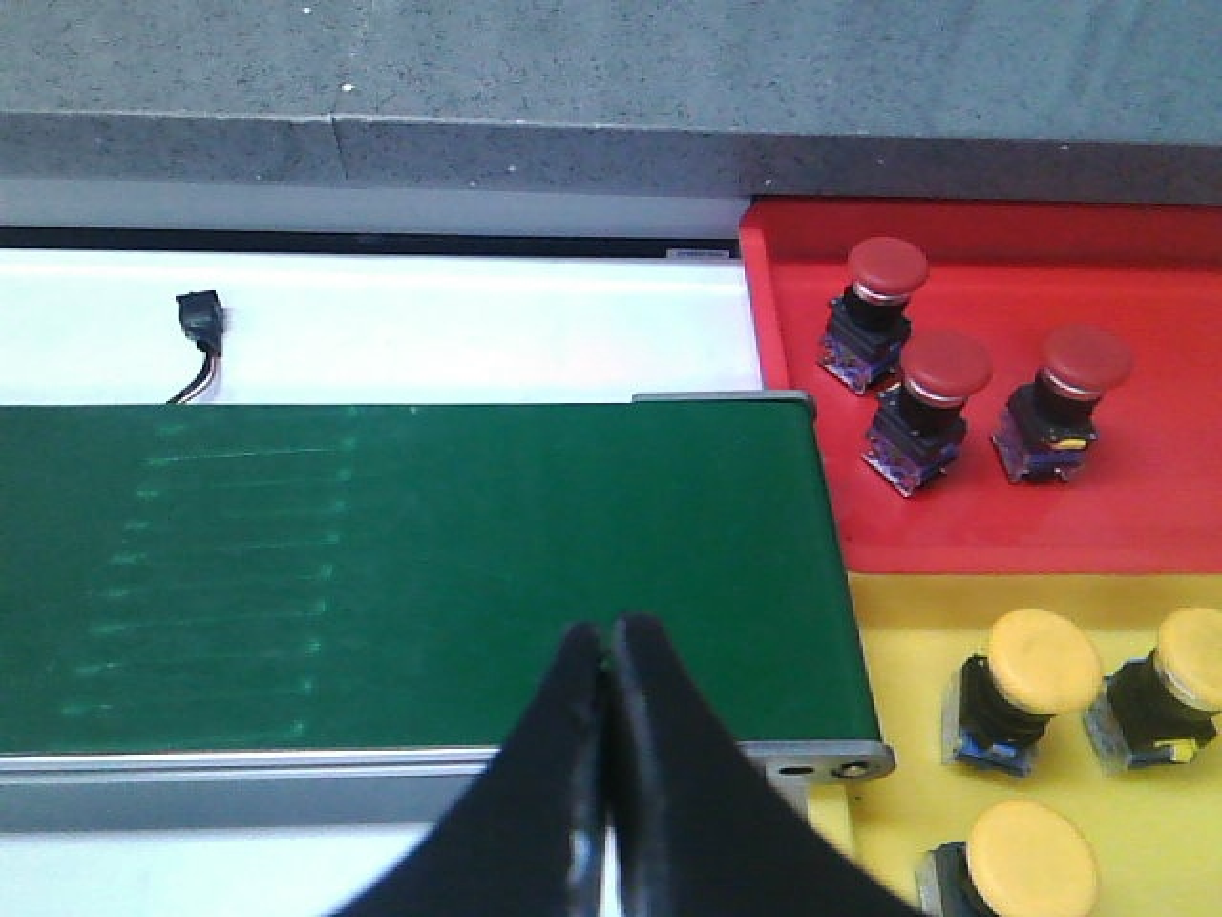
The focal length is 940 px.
If this photo were flipped left-to-right, on which side would the yellow button at (1033, 868) appear, left or right? Return JSON. Answer: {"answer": "left"}
Which half of the picture would contain the yellow button at (1033, 868), left or right, after a flip that keeps the left and right edges where they are? Return JSON. Answer: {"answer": "right"}
